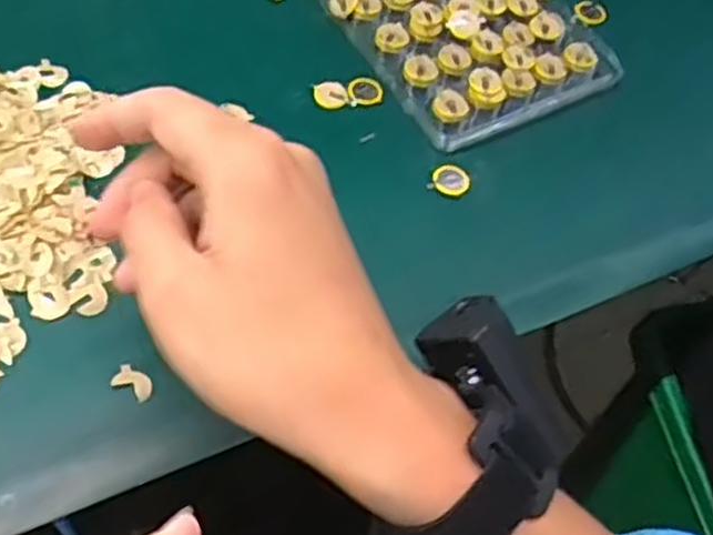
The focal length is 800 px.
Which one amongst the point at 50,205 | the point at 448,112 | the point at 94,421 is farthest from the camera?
the point at 448,112

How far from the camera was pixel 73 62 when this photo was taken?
0.46 meters

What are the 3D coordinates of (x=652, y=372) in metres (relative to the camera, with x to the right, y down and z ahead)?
(0.220, 0.078, 0.613)

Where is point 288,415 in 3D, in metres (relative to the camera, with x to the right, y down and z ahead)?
(-0.021, 0.045, 0.245)

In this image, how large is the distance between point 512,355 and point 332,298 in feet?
0.33

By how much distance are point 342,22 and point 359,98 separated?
57 millimetres

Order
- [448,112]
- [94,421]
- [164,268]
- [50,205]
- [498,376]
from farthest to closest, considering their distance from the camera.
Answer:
[448,112] > [50,205] > [94,421] > [498,376] > [164,268]

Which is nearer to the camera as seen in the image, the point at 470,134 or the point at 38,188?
the point at 38,188

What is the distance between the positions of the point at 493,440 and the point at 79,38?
0.35 m

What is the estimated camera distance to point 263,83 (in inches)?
18.72

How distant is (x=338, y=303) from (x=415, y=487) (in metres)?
0.06

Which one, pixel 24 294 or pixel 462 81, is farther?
pixel 462 81

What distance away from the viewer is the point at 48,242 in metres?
0.38

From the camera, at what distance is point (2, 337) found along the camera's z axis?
0.36m

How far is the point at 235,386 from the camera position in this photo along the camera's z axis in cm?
24.4

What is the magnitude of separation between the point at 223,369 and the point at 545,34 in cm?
35.4

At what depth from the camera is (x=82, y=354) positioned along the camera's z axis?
14.33 inches

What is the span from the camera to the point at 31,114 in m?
0.42

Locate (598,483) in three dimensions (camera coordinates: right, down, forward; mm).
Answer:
(197, 176, 670)

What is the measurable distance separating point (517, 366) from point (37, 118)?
0.28 m

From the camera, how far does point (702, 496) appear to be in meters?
0.56

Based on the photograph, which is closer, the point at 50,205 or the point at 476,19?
the point at 50,205

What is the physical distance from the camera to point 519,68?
0.49 metres
